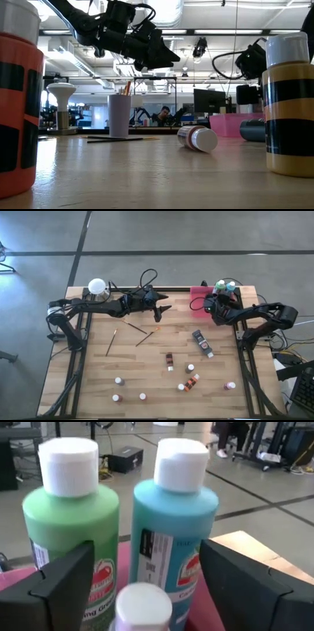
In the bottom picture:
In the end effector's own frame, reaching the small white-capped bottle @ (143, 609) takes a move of 5 millimeters left, 24 millimeters down and 13 millimeters back.
